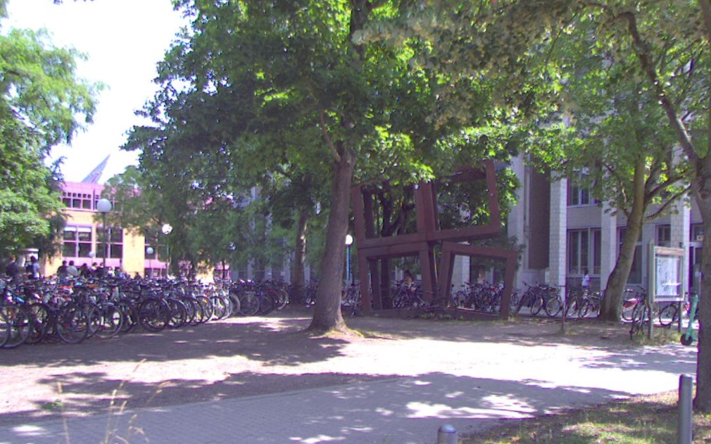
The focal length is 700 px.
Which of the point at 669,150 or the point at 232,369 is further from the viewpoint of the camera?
the point at 669,150

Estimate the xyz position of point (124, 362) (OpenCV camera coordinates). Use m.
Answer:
(-3.20, 1.86, 9.31)

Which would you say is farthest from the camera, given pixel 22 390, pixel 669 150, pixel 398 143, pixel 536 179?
pixel 536 179

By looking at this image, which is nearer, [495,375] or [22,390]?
[22,390]

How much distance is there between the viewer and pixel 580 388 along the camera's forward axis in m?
8.94

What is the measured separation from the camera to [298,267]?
3093 cm

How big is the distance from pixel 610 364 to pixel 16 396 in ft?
29.8

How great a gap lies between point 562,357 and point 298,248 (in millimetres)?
19679

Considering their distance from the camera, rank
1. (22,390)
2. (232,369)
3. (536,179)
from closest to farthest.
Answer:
(22,390), (232,369), (536,179)

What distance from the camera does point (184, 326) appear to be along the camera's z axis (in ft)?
52.8

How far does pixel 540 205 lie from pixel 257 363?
134ft

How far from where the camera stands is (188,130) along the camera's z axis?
1280 cm

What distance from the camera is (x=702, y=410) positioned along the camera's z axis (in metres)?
7.39

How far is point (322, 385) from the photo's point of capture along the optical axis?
8429 millimetres

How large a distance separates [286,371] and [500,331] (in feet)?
30.2

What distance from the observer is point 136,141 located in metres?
29.6

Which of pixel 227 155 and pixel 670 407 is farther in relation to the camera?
pixel 227 155

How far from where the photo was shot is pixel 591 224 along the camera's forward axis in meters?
44.5

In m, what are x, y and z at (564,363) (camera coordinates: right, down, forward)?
(3.33, 2.20, 11.49)

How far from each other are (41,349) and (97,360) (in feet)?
6.10

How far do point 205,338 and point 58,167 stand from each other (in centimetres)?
4383

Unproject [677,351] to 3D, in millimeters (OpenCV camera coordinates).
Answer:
(6145, 2427, 13996)

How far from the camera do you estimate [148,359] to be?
9.67 meters
